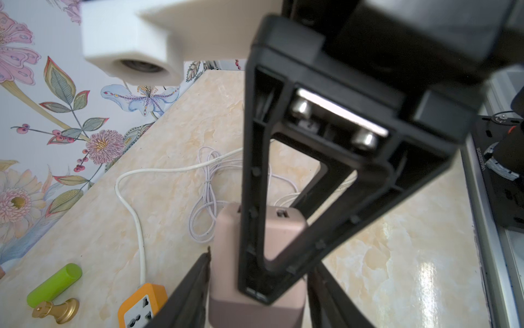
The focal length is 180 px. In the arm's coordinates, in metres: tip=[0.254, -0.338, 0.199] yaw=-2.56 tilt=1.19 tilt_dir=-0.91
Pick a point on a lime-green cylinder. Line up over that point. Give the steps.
Lime-green cylinder: pixel (68, 275)
Going straight down, the gripper lands at: (259, 263)
Gap right in the image ≈ -0.350 m
Gap up in the image ≈ 0.040 m (measured in the arm's xy plane; from this camera angle, the point appears below the landing spot)
Image right, in the arm's axes = (cos(yaw), sin(yaw)) = (cos(-2.56), sin(-2.56)) = (-0.836, -0.549)
Image up, in the arm's axes = (-sin(yaw), cos(yaw)) = (0.549, -0.836)
Move = gap right × image right + gap up × image up = -0.350 × (-0.836, -0.549) + 0.040 × (0.549, -0.836) = (0.315, 0.159) m
New position = tip + move = (0.254, -0.338) + (0.315, 0.159) = (0.569, -0.179) m
Length of the move = √(0.315² + 0.159²) = 0.353 m
Lined up already (within 0.02 m)? 0.353 ≥ 0.02, so no
